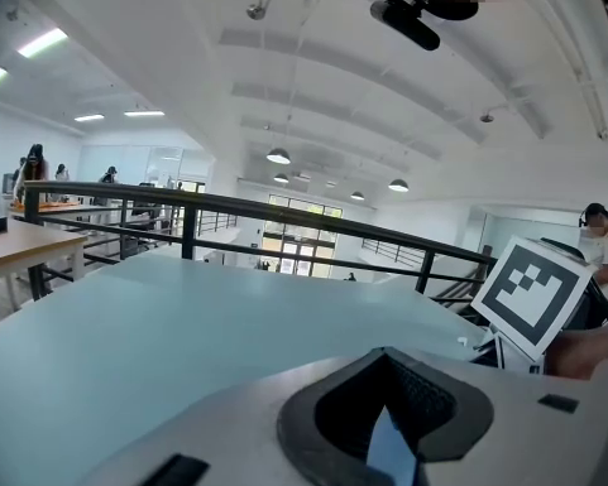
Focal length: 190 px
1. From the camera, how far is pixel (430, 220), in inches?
185.7 in.
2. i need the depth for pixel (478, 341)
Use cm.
36.1 cm.
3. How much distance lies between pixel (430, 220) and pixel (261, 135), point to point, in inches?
228.9 in.
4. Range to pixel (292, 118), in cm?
459.4 cm.
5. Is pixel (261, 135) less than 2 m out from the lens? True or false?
False.
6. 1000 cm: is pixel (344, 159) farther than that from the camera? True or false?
False.
